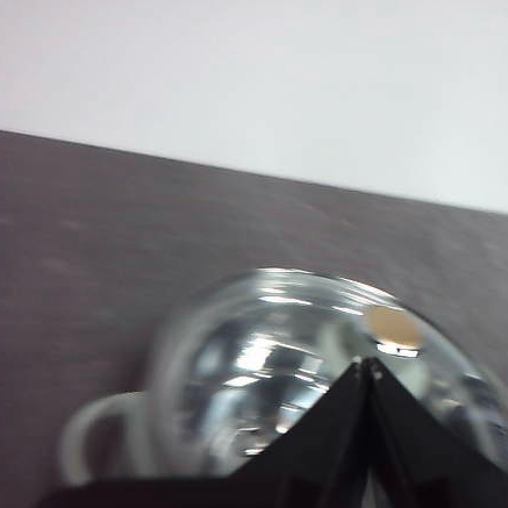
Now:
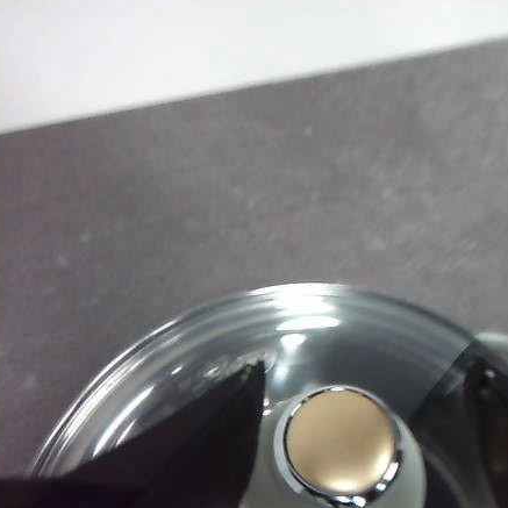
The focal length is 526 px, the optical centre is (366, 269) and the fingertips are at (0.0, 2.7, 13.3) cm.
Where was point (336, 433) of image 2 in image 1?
[392, 326]
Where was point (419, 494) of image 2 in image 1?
[426, 385]
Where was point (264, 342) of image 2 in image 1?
[322, 311]
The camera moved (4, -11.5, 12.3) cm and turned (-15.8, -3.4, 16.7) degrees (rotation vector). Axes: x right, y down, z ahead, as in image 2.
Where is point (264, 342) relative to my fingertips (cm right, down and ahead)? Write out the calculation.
Same point in image 1: (322, 311)
Lens distortion: small
Corrected for the turn = (322, 311) rotated by (15.8, 3.4, -16.7) degrees = (345, 173)
Shift in y = 173 − 342 = -169 px
Pixels from centre = 173 − 269 = -96 px
Depth = (focal length × move down − pixels from centre × move ahead) ÷ shift = (526 × (-11.5) − (-96) × 12.3) ÷ (-169) = (-6049 − (-1180.8)) ÷ (-169) = -4868.2 ÷ (-169) = 28.8 cm
Right of the camera = (x − centre x) × depth ÷ focal length = (264 − 366) × 28.8 ÷ 526 = -5.6 cm
Down from the camera = (y − centre y) × depth ÷ focal length = (342 − 269) × 28.8 ÷ 526 = 4.0 cm
From the fingertips = (right, down, depth) − fingertips = (-5.6, 4.0, 28.8) − (0.0, 2.7, 13.3) = (-5.6, 1.3, 15.5) cm
Between the fingers? no
